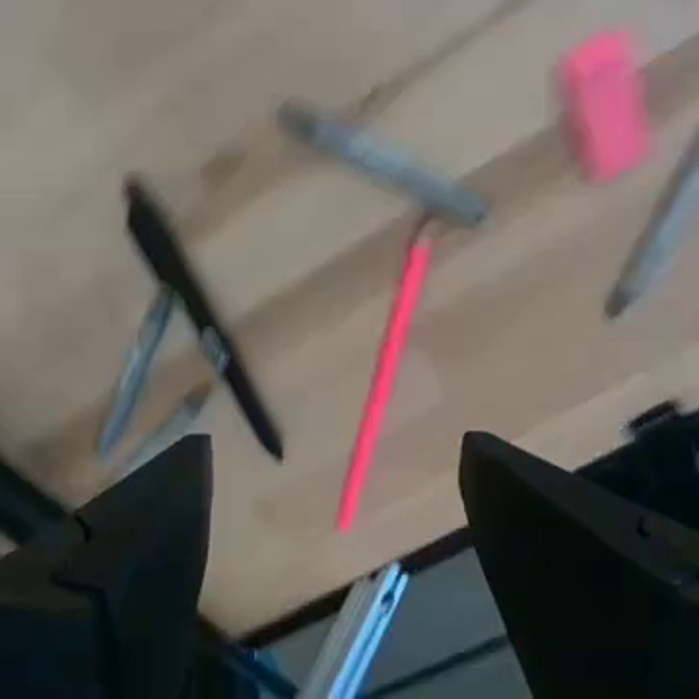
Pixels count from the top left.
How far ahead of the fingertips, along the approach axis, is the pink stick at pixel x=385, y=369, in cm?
16.4
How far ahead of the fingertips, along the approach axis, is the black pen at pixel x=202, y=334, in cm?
14.8
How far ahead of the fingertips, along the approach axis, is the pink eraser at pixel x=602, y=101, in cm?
14.6
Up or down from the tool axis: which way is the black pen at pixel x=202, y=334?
down
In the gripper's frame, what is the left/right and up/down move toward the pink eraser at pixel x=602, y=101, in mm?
right 104 and up 65
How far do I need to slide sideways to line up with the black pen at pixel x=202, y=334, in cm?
left 4.3
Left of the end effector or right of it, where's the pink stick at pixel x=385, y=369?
right
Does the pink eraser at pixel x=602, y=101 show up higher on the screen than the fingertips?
yes
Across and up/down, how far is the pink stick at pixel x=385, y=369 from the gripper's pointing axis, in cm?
right 3.5 and down 4.6
